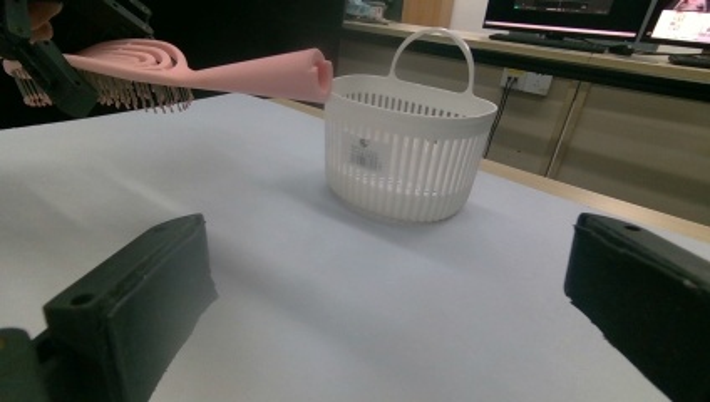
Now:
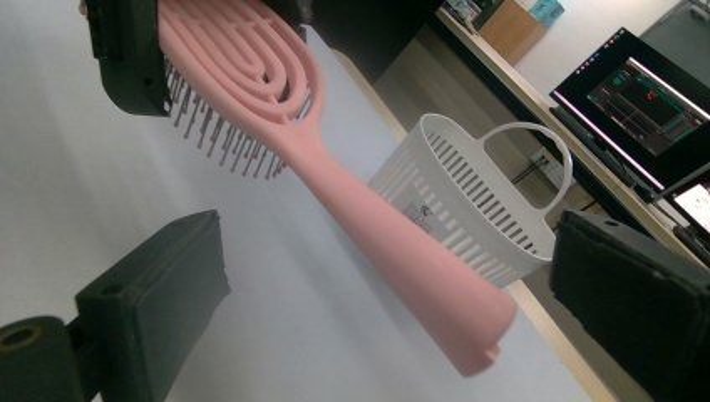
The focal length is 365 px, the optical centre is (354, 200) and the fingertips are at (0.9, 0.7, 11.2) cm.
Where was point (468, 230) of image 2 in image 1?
[402, 133]
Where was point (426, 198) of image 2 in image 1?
[358, 133]
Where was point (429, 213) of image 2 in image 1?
[367, 142]
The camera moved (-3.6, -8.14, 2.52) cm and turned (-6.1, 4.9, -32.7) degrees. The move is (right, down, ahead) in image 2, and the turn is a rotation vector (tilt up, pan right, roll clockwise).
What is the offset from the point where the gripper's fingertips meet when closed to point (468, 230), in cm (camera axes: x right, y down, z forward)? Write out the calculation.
In image 1: (402, 133)
Lens distortion: small
With the camera's turn undone = (402, 133) rotated by (6.1, -4.9, 32.7) degrees = (412, 124)
Parallax in y = 124 - 230 = -106 px
Pixels from centre = 124 - 200 = -76 px
Depth = (focal length × move down - pixels from centre × move ahead) / parallax = (365 × (-8.14) - (-76) × 2.52) / (-106) = (-2971.1 - (-191.52)) / (-106) = -2779.58 / (-106) = 26.2 cm
Right of the camera = (x - centre x) × depth / focal length = (468 - 354) × 26.2 / 365 = 8.2 cm
Down from the camera = (y - centre y) × depth / focal length = (230 - 200) × 26.2 / 365 = 2.2 cm
From the fingertips = (right, down, depth) - fingertips = (8.2, 2.2, 26.2) - (0.9, 0.7, 11.2) = (7.3, 1.5, 15.0) cm
Is that point where the fingertips would close? no
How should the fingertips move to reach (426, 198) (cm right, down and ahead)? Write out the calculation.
In image 1: (358, 133)
Lens distortion: small
With the camera's turn undone = (358, 133) rotated by (6.1, -4.9, 32.7) degrees = (376, 99)
Parallax in y = 99 - 198 = -99 px
Pixels from centre = 99 - 200 = -101 px
Depth = (focal length × move down - pixels from centre × move ahead) / parallax = (365 × (-8.14) - (-101) × 2.52) / (-99) = (-2971.1 - (-254.52)) / (-99) = -2716.58 / (-99) = 27.4 cm
Right of the camera = (x - centre x) × depth / focal length = (426 - 354) × 27.4 / 365 = 5.4 cm
Down from the camera = (y - centre y) × depth / focal length = (198 - 200) × 27.4 / 365 = -0.2 cm
From the fingertips = (right, down, depth) - fingertips = (5.4, -0.2, 27.4) - (0.9, 0.7, 11.2) = (4.5, -0.9, 16.2) cm
Is that point where the fingertips would close? no
